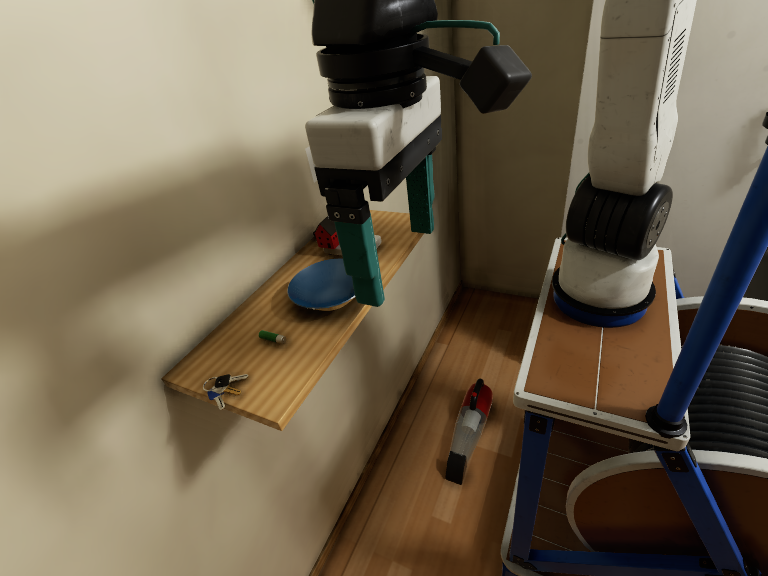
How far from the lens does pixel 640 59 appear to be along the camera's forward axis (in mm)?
503

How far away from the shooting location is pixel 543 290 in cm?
87.2

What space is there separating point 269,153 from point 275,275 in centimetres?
24.1

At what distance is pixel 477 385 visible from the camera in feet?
5.022

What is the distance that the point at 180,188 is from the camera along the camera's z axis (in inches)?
24.76

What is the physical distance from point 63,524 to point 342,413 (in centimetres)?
74.9

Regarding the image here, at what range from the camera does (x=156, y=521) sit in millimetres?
688

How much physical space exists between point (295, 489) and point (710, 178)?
4.388ft

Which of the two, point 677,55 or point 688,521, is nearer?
point 677,55

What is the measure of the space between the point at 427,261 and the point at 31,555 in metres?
1.413

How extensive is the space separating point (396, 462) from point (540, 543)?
0.550 metres

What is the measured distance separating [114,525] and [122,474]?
8.0 centimetres

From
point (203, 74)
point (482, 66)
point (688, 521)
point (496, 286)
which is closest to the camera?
point (482, 66)

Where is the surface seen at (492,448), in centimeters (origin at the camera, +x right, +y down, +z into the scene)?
(39.5, 58.5, 148.3)

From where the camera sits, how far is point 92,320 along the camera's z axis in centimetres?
54.4

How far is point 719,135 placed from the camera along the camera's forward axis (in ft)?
3.220

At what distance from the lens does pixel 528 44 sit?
1460 millimetres

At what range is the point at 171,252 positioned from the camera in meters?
0.633

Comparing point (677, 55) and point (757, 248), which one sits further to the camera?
point (677, 55)

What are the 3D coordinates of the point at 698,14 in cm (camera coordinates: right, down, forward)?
(67.6, -58.8, 87.4)

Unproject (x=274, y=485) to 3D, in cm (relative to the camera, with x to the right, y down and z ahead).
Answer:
(-26.3, 47.4, 97.6)

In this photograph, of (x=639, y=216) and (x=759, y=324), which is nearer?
(x=639, y=216)

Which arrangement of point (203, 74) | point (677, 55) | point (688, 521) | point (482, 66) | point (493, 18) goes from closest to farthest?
point (482, 66) → point (677, 55) → point (203, 74) → point (688, 521) → point (493, 18)
